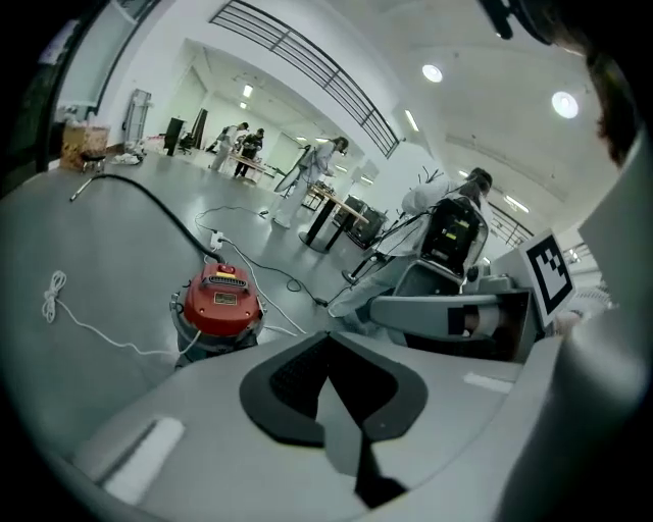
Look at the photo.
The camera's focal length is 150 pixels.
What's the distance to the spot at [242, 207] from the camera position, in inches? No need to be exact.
78 in
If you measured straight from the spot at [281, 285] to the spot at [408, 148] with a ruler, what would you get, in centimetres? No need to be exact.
600 cm
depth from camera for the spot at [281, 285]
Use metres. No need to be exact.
1.21 m
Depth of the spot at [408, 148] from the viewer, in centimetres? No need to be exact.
428 cm
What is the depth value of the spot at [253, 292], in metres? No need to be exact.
0.47 m
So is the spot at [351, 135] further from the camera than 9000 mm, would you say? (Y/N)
N
